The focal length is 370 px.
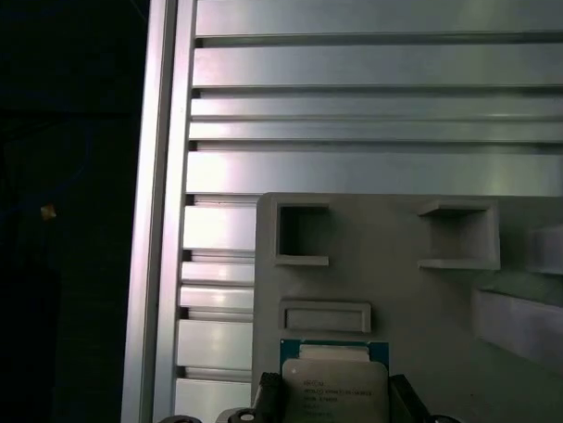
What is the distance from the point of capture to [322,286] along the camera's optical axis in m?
0.241

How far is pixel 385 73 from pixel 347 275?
0.143 metres

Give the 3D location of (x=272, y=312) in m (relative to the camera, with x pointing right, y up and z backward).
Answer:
(-0.006, -0.066, -0.242)

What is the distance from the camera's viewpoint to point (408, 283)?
0.775 ft

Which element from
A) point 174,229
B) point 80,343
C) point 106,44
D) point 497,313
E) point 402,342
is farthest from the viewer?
point 106,44

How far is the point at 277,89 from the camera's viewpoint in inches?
10.43

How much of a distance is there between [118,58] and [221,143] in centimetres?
110.4

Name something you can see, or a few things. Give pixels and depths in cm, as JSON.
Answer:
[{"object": "table slats", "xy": [381, 108], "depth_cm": 25.7}, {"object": "plate", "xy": [398, 291], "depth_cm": 23.6}, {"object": "cpu", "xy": [333, 390], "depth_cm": 12.6}]

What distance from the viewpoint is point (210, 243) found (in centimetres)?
25.6

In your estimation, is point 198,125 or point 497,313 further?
point 198,125

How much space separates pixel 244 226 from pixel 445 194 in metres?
0.138

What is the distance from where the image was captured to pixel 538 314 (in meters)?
0.169

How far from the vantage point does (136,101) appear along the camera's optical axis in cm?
113.7

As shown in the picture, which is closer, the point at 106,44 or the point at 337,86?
the point at 337,86

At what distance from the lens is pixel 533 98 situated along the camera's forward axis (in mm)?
249

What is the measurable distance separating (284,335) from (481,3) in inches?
10.50

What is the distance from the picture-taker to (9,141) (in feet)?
3.779

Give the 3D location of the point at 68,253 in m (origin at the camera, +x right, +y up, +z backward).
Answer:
(-0.644, -0.128, -1.096)
